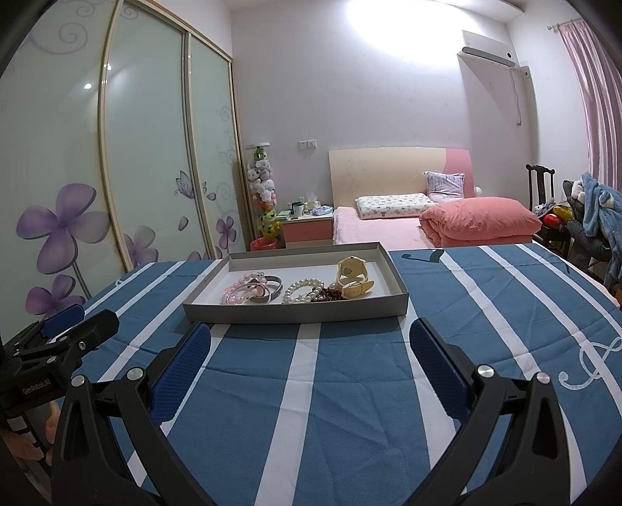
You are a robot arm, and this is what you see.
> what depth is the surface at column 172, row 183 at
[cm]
127.3
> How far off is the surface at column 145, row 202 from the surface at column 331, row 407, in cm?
130.7
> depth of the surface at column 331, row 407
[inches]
7.4
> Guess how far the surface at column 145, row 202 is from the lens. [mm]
1042
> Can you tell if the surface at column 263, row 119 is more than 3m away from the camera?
no
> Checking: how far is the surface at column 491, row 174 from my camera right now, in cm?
197.8
